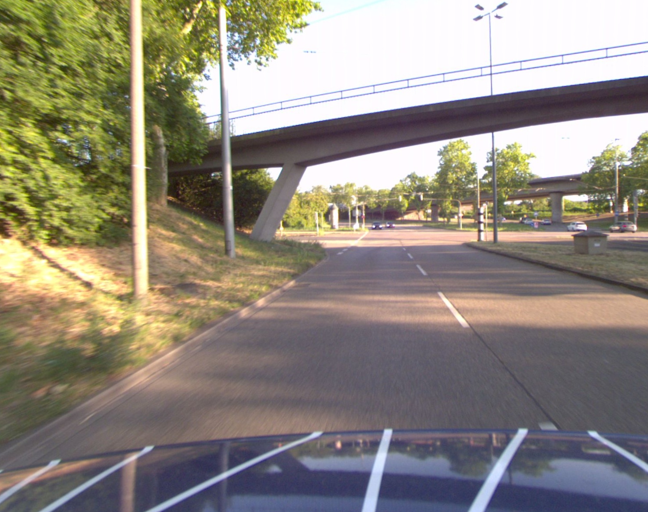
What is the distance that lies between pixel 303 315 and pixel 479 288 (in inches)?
191

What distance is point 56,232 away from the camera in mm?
8700

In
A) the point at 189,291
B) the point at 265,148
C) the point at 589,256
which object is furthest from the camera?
the point at 265,148

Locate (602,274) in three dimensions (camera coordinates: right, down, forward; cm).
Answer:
(776, 55, 997)

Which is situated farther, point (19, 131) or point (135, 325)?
point (19, 131)

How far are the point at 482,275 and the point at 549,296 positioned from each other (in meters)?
3.92

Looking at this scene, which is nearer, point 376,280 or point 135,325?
point 135,325

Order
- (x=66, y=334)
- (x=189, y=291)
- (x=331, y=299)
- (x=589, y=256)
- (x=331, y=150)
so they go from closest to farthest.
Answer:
1. (x=66, y=334)
2. (x=189, y=291)
3. (x=331, y=299)
4. (x=589, y=256)
5. (x=331, y=150)

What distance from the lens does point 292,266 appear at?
48.1ft

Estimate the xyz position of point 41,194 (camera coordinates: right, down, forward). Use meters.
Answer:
(-5.16, -1.18, 8.45)

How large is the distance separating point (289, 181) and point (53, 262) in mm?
12652

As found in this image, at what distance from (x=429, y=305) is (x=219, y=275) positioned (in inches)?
234

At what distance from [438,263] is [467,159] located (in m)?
60.9

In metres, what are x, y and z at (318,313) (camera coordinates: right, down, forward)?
(-0.02, 1.10, 7.96)

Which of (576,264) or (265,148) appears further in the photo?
(265,148)

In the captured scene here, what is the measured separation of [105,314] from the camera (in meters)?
7.13

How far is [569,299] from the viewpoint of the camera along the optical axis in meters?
7.95

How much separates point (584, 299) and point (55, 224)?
10.8m

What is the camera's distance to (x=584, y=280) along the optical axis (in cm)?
936

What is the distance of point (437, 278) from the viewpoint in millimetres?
12128

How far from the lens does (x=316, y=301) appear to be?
918cm

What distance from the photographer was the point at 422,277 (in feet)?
41.1

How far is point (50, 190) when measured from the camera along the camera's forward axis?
30.0 ft
